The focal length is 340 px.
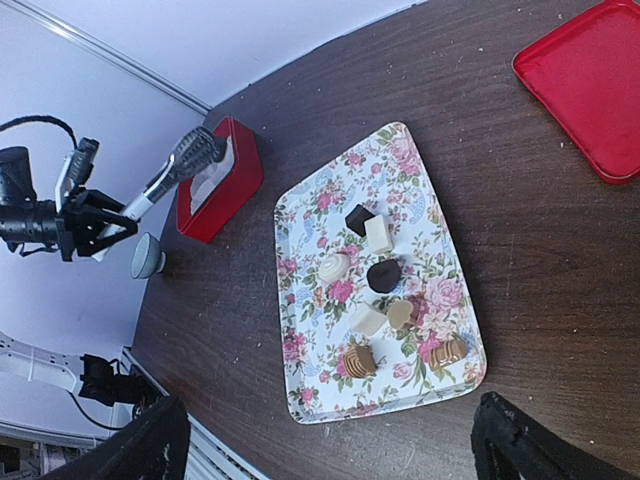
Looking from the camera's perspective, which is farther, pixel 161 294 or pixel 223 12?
pixel 161 294

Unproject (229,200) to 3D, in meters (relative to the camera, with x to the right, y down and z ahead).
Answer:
(-0.158, -0.062, 0.547)

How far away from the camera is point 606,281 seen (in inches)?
7.53

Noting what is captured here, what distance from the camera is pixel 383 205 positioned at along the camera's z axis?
14.09 inches

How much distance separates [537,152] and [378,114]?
0.216 meters

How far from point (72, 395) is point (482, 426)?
95.7 centimetres

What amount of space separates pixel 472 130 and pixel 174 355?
59.7cm

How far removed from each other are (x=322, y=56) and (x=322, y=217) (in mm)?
354

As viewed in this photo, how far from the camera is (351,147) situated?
1.413ft

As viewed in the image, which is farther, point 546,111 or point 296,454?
point 296,454

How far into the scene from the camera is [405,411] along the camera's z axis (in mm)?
265

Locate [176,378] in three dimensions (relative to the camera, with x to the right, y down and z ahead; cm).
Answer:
(-26.8, 25.4, 53.7)

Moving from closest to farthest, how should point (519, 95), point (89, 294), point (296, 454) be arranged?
point (519, 95) → point (296, 454) → point (89, 294)

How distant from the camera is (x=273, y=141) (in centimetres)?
57.2

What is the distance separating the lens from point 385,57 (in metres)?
0.452

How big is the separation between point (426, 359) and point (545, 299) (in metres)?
0.111

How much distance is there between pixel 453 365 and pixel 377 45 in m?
0.467

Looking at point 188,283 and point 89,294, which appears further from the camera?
point 89,294

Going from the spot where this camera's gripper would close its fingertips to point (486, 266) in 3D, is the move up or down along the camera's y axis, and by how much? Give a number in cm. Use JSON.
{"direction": "up", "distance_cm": 3.0}

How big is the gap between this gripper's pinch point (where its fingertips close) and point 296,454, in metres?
0.294

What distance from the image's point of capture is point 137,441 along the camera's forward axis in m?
0.064

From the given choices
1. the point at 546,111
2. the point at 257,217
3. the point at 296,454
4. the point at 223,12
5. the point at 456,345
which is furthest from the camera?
the point at 223,12

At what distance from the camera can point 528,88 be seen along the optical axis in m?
0.272

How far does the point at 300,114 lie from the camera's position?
54.5 centimetres

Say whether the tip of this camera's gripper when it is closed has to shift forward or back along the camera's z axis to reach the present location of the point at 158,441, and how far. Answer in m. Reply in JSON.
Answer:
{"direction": "back", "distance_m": 0.019}

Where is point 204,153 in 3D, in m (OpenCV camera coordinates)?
(-0.145, -0.102, 0.385)

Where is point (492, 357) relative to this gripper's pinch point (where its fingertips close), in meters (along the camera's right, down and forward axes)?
(0.131, 0.040, 0.142)
